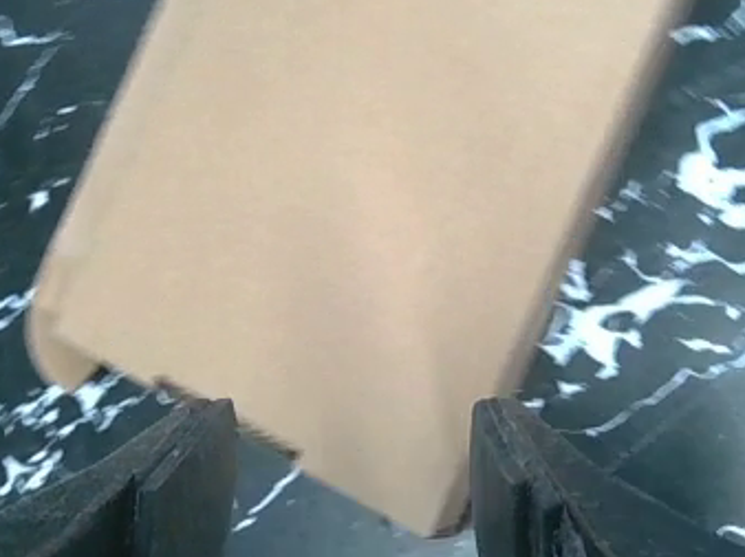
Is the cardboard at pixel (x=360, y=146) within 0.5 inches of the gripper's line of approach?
Nope
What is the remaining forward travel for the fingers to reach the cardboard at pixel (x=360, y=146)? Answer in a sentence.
The forward offset of the cardboard at pixel (x=360, y=146) from the gripper's fingertips along the gripper's axis is 102 millimeters.
